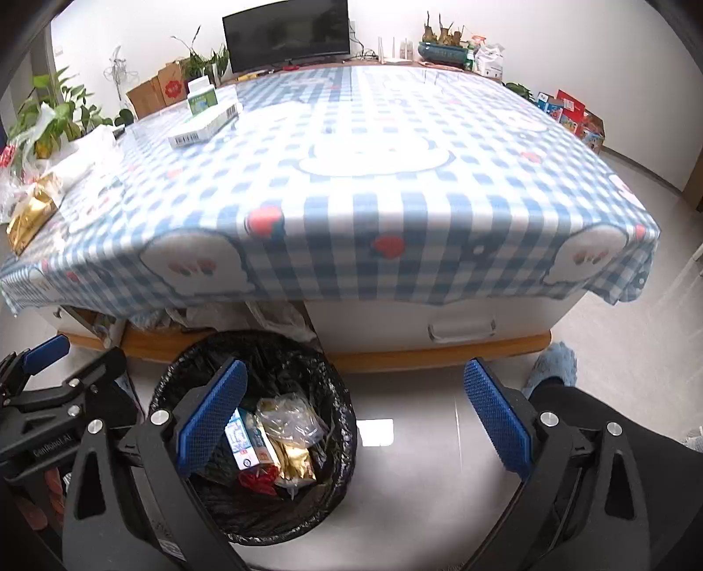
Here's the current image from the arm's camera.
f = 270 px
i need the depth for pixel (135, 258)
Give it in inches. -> 6.7in.
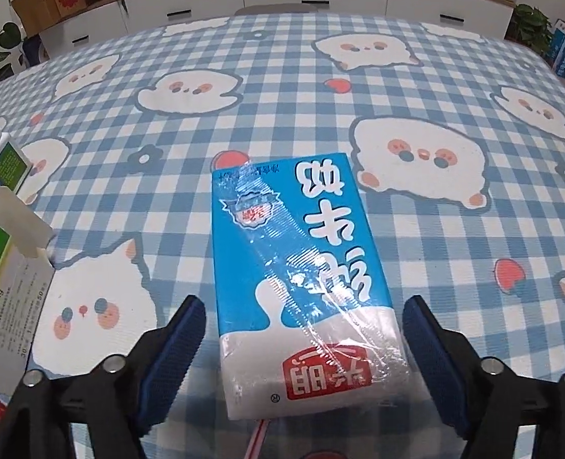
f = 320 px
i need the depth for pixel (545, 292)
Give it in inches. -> 5.4in.
